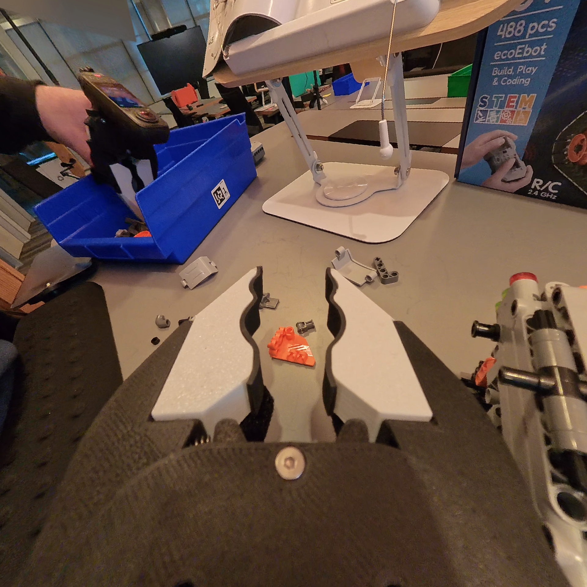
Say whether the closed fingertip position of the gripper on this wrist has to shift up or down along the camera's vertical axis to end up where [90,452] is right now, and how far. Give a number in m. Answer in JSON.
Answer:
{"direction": "down", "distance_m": 0.050}

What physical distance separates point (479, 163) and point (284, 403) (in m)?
0.33

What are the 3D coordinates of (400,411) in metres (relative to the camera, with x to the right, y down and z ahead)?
(0.027, 0.030, 0.063)

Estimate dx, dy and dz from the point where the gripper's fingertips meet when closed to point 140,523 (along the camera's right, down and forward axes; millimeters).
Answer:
(-26, 54, -111)

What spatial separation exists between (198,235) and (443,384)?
35.8cm

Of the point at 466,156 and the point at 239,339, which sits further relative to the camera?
the point at 466,156

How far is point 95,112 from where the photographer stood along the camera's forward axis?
318mm

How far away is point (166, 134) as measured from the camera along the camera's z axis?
31.7cm

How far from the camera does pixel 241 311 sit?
9.7cm

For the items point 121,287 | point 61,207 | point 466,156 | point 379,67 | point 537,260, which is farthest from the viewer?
point 379,67

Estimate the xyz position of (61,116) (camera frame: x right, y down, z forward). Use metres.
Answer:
(-0.311, -0.237, 0.330)

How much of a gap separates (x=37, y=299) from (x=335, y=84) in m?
2.73

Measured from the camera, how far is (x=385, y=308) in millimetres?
210

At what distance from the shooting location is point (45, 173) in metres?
3.35

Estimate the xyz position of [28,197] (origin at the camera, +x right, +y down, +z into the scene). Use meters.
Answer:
(-4.832, -1.759, 4.492)

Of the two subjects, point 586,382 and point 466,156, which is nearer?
point 586,382

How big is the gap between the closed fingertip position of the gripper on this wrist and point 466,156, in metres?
0.28

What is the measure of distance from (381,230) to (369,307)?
8.06 inches

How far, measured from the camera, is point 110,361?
23.8 cm

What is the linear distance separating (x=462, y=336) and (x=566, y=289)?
0.11 m

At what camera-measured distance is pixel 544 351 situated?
2.65 inches

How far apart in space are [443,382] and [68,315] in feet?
1.23

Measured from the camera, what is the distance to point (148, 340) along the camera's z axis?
10.11 inches

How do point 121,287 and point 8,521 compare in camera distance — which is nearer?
point 8,521

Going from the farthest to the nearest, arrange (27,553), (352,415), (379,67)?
1. (379,67)
2. (27,553)
3. (352,415)

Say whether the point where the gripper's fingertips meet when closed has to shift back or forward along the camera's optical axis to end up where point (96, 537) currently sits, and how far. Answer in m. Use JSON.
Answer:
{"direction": "back", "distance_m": 0.112}

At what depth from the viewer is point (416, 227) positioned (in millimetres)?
269
